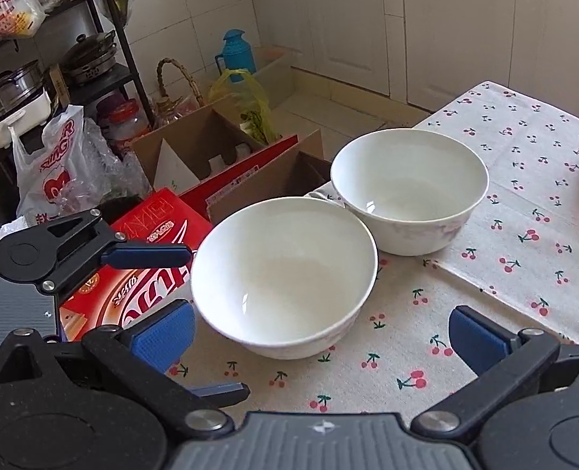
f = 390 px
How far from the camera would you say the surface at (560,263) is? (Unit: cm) 24.6 centimetres.
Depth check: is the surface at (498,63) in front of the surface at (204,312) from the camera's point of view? No.
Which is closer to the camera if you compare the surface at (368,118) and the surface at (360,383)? The surface at (360,383) is closer to the camera.
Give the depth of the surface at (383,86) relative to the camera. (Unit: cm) It's roughly 135.0 centimetres from the lens.
